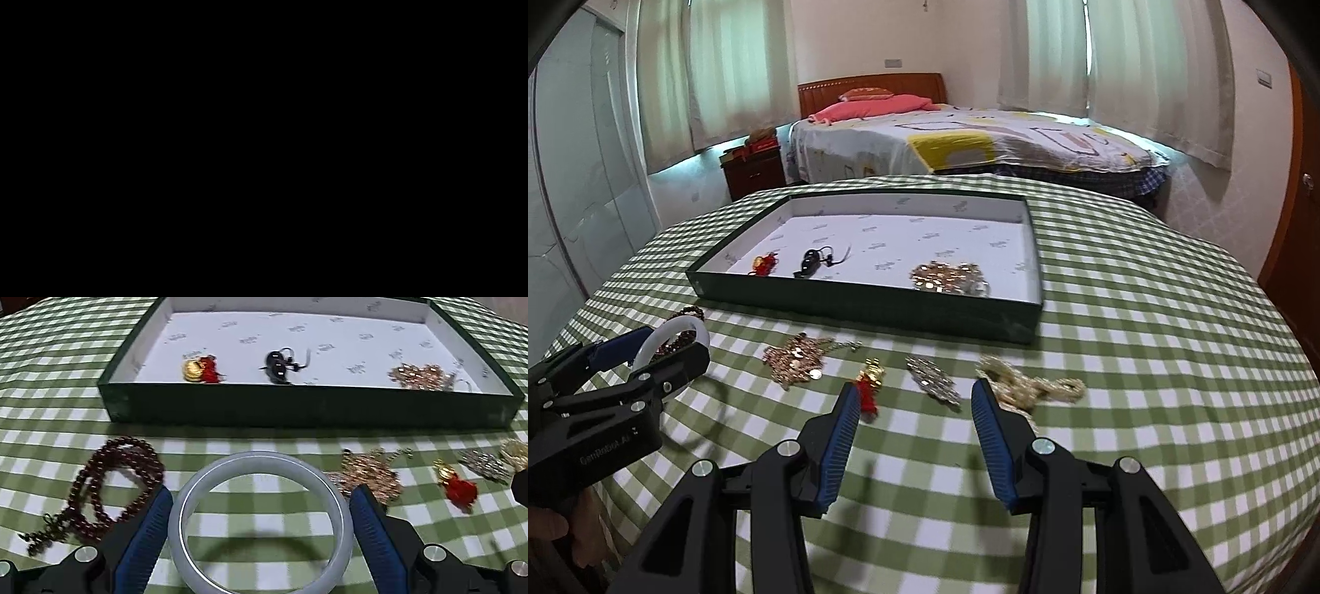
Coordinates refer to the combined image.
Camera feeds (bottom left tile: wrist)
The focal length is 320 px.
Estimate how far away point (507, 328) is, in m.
0.42
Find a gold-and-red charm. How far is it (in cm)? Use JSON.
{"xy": [201, 369], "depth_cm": 25.1}
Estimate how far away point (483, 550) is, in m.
0.14
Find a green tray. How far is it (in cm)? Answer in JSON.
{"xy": [304, 408], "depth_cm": 20.1}
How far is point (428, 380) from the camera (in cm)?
25.6
